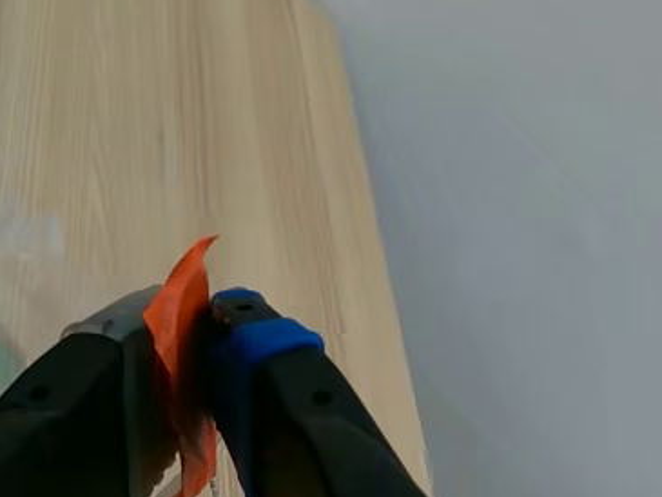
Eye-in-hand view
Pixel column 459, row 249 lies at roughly 40.4 inches from the camera.
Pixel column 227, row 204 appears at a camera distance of 24.2 inches.
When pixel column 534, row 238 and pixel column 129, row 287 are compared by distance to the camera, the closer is pixel column 129, row 287.
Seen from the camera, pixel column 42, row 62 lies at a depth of 21.7 inches.
